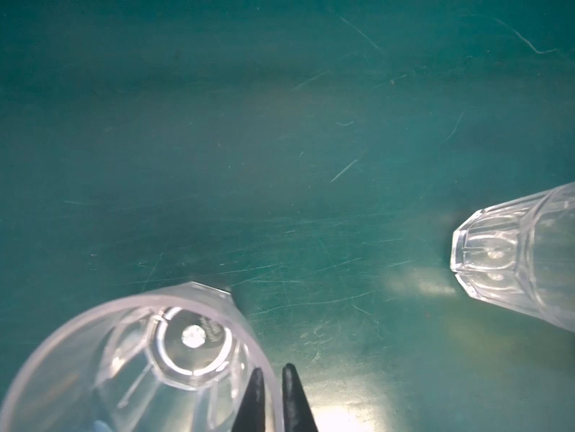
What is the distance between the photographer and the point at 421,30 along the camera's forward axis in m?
0.207

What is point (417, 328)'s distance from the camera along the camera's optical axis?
17.8 centimetres

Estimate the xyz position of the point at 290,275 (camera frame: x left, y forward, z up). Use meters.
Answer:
(-0.002, 0.167, -0.040)

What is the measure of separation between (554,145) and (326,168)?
192mm

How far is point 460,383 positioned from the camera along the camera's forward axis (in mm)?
179

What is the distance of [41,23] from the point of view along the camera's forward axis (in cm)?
16.0

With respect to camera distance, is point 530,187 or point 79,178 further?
point 530,187

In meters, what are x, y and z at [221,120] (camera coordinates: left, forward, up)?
(0.047, 0.172, 0.061)

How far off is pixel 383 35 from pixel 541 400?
0.950ft

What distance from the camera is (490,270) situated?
0.156 metres

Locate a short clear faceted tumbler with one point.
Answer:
(141,359)

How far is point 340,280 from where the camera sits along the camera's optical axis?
172 millimetres

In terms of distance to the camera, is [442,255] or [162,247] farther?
[442,255]

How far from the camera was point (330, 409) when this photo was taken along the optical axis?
161 millimetres

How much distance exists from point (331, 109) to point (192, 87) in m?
0.100

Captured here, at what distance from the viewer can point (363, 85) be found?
0.194 m

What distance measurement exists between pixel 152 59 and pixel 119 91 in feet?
0.100
